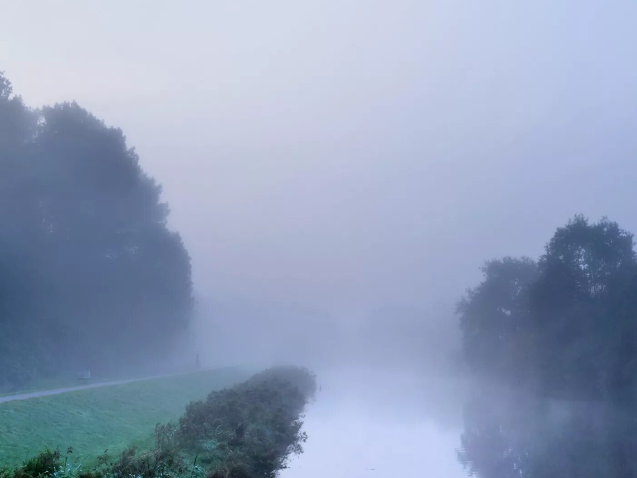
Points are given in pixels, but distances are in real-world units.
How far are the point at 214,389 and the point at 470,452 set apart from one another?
79.1 feet

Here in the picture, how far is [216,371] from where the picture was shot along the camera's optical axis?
7013 centimetres

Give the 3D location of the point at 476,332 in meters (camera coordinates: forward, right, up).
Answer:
(73.19, 15.11, -8.94)

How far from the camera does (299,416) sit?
40574mm

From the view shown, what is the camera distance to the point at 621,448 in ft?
85.1

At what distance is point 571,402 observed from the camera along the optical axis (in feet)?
155

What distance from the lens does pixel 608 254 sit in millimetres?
52783

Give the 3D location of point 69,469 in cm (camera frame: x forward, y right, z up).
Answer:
(1157, -345, -327)

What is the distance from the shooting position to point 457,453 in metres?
27.5

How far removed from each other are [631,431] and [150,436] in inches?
752

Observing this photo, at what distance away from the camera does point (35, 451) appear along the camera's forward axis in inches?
796

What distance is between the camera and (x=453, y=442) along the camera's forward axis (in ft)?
100

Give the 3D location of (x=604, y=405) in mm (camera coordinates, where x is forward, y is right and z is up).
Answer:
(42834, 16544, -9610)

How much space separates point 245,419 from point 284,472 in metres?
3.87

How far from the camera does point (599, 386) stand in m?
44.6

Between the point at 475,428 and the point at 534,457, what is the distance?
396 inches
